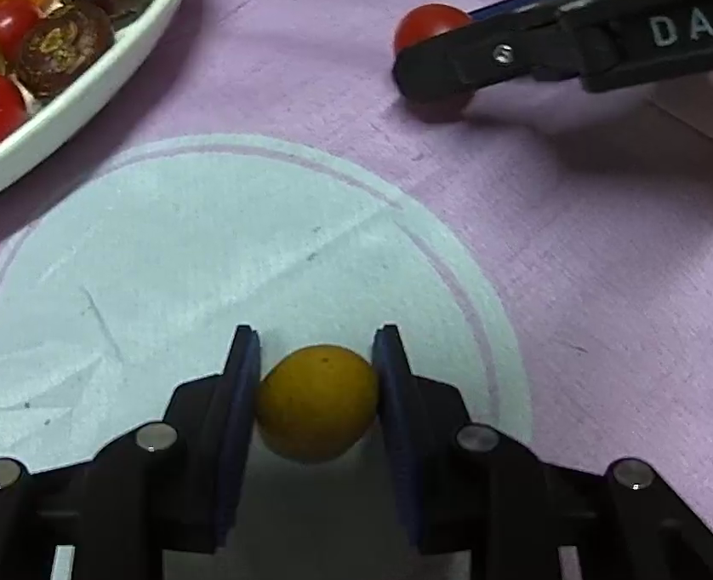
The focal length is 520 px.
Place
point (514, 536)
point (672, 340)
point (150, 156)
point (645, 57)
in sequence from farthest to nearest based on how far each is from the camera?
point (150, 156) > point (672, 340) > point (645, 57) > point (514, 536)

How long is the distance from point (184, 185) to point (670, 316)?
0.157 meters

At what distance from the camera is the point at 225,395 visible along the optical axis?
9.4cm

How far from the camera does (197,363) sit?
0.135 meters

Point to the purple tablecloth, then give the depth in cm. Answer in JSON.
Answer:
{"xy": [570, 262], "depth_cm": 14.6}

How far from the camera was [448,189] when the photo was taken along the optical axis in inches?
6.22

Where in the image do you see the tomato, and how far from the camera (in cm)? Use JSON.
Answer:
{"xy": [425, 25], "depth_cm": 14.5}

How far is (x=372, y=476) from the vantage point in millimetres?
122

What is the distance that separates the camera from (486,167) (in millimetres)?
161

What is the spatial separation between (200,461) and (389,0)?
0.654 ft

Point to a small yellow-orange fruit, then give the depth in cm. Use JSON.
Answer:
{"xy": [316, 403], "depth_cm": 10.6}

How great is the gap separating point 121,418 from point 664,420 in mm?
146

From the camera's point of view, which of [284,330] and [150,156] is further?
[150,156]

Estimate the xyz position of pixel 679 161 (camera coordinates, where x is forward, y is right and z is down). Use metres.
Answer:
(0.159, 0.118, -0.041)

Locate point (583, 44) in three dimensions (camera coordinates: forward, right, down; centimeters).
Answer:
(8.9, 4.6, -4.7)

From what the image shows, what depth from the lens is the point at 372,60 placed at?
18.3 cm

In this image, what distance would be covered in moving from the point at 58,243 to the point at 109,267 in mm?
22

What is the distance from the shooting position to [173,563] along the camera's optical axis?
0.361 feet

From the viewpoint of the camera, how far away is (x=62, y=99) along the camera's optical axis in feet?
0.415

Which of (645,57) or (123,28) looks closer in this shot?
(645,57)
